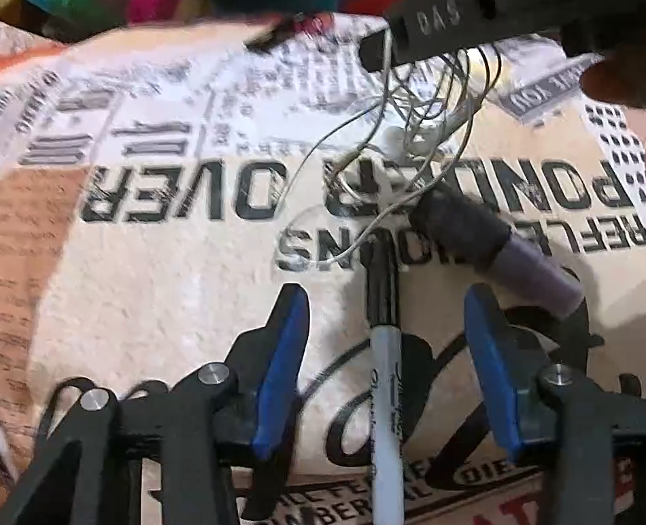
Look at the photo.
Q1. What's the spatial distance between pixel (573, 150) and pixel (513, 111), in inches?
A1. Roughly 2.0 inches.

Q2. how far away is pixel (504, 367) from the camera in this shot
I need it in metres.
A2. Roughly 0.084 metres.

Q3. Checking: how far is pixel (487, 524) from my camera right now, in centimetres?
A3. Roughly 16.3 centimetres.

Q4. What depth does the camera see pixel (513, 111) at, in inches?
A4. Roughly 9.8 inches.

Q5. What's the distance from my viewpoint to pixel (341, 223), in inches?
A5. Roughly 7.9 inches.

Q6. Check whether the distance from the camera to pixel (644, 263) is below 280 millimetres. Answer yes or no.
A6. Yes.

